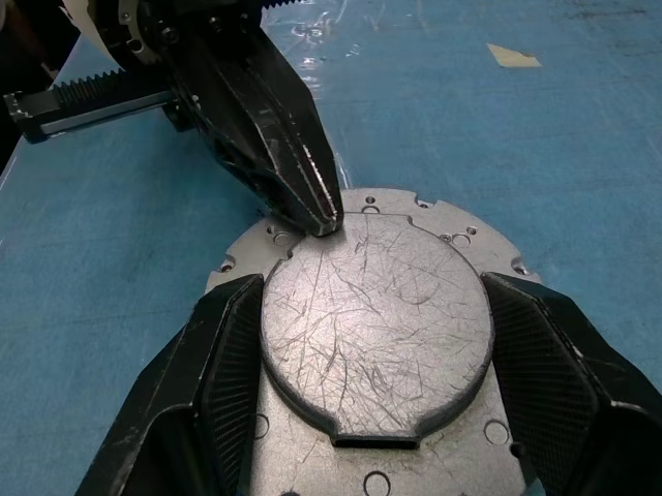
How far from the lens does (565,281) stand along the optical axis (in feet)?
0.453

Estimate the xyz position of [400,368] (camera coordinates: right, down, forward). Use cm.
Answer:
(1.5, 2.4, 8.2)

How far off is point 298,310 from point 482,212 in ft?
0.315

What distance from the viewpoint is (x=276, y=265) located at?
101 mm

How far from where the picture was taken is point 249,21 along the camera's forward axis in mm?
118

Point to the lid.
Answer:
[374,321]

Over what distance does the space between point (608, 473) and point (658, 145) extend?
17.3 cm

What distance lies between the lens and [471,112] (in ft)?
0.623

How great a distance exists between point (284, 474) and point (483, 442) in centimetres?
3.8

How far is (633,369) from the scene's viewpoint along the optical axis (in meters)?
0.064

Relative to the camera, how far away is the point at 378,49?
8.79 inches

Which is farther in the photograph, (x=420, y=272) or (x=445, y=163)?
(x=445, y=163)

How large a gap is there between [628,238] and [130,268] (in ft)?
0.590

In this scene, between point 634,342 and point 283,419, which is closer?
point 283,419

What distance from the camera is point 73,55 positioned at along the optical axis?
9.08 inches

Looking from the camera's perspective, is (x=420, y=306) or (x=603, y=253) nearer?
(x=420, y=306)

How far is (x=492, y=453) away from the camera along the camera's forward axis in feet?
0.250

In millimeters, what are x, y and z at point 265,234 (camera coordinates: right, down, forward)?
(-16, -4, 111)
